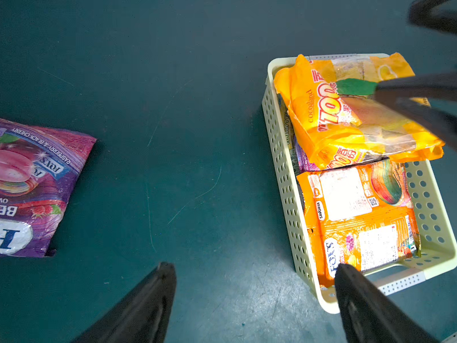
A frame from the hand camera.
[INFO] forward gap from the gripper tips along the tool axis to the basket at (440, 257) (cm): 11.7
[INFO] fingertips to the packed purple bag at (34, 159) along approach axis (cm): 14.9
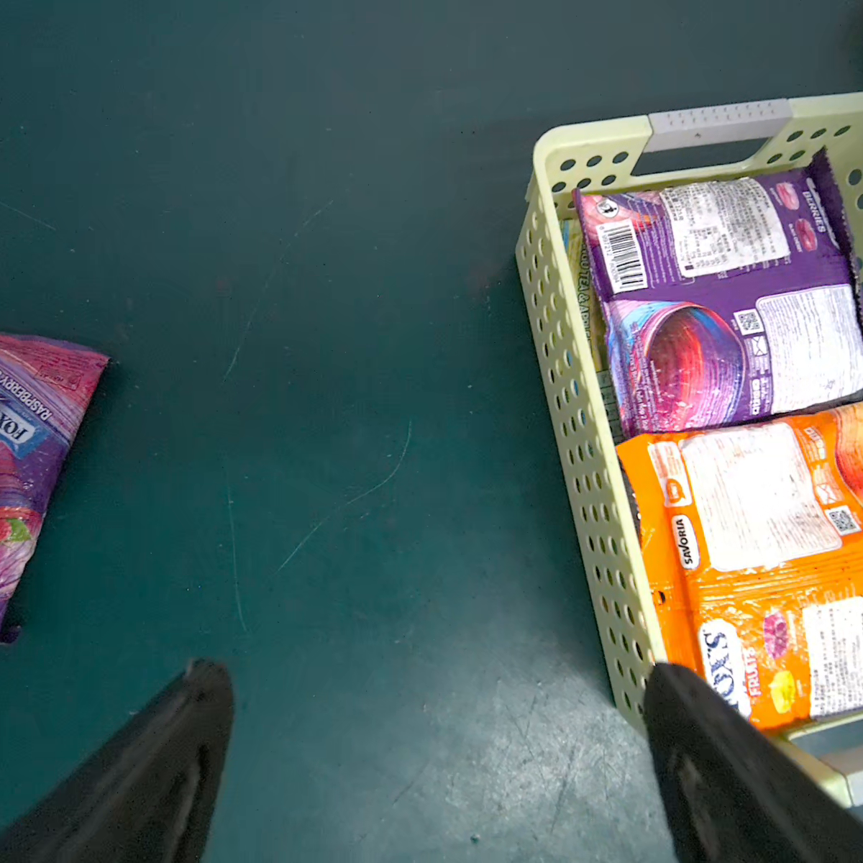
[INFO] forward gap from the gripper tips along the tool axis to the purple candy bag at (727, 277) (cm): 19.0
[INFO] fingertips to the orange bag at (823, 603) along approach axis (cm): 9.8
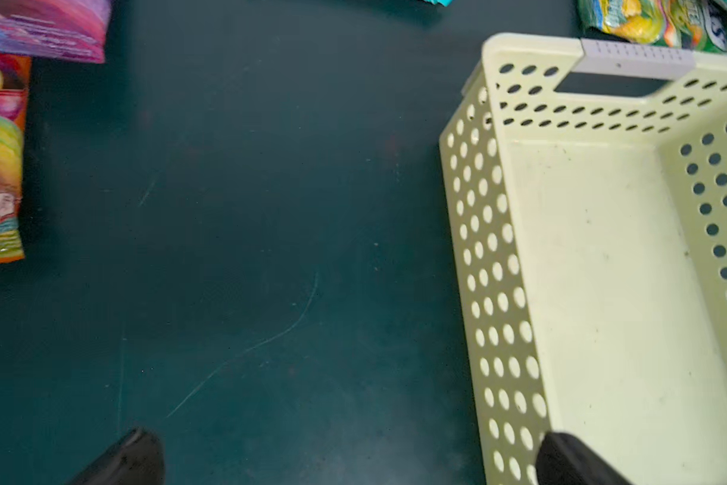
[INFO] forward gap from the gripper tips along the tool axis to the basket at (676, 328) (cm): 15.4
